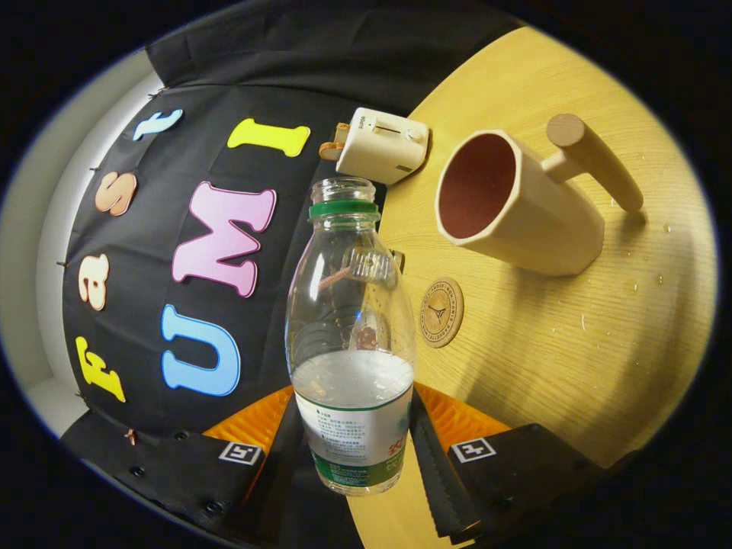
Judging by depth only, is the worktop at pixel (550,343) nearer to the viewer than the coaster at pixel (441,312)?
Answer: yes
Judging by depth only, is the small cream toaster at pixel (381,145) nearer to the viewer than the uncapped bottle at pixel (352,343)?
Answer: no
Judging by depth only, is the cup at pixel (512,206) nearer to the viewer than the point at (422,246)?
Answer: yes
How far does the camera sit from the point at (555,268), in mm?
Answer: 150
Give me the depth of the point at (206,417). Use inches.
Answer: 22.5
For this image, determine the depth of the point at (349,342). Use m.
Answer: 0.092
